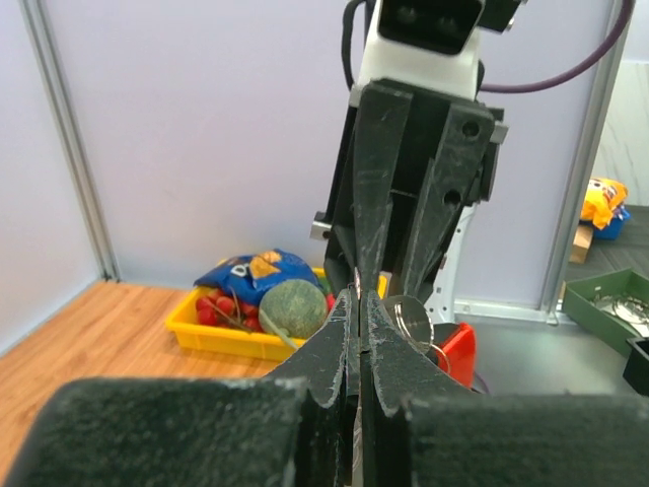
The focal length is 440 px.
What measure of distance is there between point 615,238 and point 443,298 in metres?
3.048

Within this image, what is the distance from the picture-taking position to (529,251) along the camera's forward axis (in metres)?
0.855

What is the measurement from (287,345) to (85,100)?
0.656m

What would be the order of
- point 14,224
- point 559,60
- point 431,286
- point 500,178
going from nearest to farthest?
1. point 431,286
2. point 559,60
3. point 500,178
4. point 14,224

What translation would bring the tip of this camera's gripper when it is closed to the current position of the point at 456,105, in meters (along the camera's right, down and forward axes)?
(0.048, -0.081, 0.045)

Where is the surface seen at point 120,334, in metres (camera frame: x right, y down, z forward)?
(-0.390, 0.175, 0.874)

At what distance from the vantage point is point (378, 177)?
0.646 feet

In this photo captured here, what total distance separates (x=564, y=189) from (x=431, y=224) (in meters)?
0.719

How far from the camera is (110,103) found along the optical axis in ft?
3.026

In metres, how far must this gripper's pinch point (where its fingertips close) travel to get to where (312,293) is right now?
0.628

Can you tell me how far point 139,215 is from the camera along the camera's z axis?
1.030 m

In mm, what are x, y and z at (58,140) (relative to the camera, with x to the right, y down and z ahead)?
(-545, -212, 950)

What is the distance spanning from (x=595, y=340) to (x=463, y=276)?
0.280 m

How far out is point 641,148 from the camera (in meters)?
3.397

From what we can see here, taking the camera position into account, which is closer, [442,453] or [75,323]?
[442,453]

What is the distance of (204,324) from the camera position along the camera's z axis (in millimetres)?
817

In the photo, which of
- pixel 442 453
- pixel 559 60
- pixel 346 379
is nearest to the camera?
pixel 442 453

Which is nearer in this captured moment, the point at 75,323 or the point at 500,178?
the point at 500,178

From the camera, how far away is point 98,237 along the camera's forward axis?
1.063 m

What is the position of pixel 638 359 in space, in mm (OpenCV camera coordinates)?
(511, 189, 664)

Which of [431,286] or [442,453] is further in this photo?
[431,286]

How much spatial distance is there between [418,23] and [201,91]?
2.487 ft

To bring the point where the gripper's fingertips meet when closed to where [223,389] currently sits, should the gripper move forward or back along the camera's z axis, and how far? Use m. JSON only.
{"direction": "back", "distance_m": 0.114}

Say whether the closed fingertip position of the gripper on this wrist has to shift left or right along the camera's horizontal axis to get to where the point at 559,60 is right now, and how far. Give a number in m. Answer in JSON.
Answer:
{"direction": "right", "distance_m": 0.379}

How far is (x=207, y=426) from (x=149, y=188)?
3.402 feet

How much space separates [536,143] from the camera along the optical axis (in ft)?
2.496

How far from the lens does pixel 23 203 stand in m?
0.883
